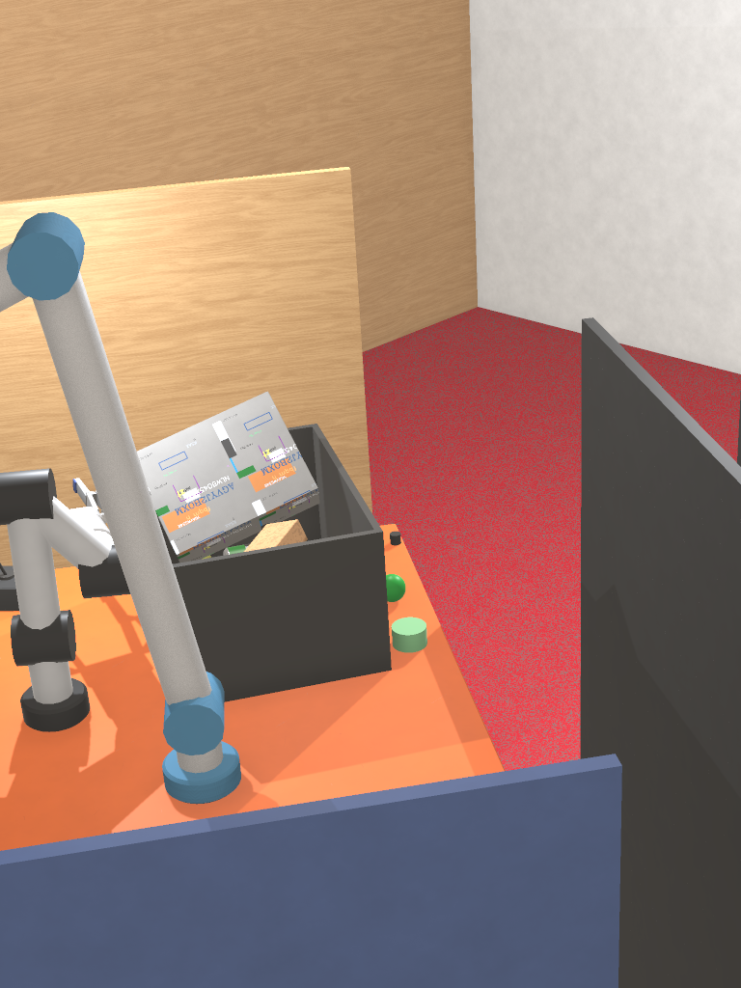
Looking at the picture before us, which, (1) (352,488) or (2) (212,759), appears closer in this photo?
(2) (212,759)

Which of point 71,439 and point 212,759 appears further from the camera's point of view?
point 71,439

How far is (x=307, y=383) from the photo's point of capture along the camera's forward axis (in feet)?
9.053

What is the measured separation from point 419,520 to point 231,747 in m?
2.718

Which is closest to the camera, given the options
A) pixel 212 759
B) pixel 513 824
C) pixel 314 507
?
pixel 513 824

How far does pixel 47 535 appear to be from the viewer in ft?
6.495

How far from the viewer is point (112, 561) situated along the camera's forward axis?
78.87 inches

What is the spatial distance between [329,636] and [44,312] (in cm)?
67.7

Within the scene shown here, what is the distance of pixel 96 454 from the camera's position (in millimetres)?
1698

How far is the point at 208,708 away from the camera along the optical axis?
1836mm

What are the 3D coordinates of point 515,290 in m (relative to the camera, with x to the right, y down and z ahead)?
(0.593, -0.830, 6.202)

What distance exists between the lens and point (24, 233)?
1.586 m

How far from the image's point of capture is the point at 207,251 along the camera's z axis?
262.4 cm

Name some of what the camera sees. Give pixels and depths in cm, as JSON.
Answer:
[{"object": "ball", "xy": [395, 588], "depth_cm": 229.1}]

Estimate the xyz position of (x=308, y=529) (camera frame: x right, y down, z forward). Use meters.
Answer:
(-0.101, 0.057, 2.460)

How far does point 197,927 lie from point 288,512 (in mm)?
894

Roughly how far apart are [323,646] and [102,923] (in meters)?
0.748

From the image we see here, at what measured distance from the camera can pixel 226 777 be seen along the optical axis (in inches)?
74.22
